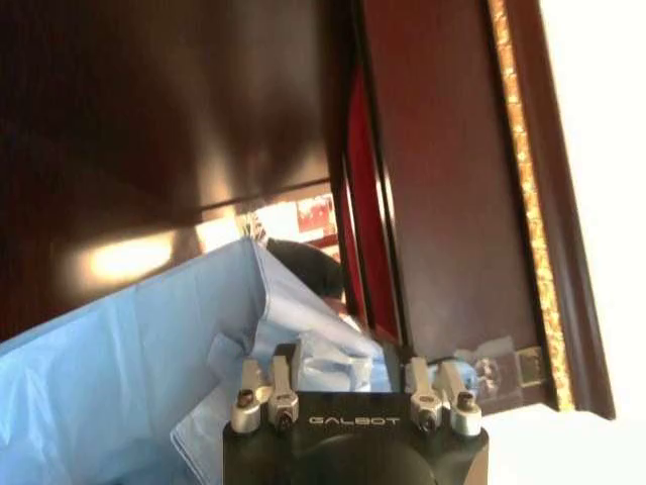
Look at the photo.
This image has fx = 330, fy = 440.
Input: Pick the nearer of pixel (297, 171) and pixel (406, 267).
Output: pixel (406, 267)
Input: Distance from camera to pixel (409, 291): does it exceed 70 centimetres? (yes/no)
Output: no
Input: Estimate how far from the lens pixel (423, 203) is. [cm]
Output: 33.5 centimetres
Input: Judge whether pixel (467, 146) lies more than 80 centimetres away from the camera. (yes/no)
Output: no
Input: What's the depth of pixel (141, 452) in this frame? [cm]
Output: 30.0 centimetres
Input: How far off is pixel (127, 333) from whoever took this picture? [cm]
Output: 29.8 centimetres
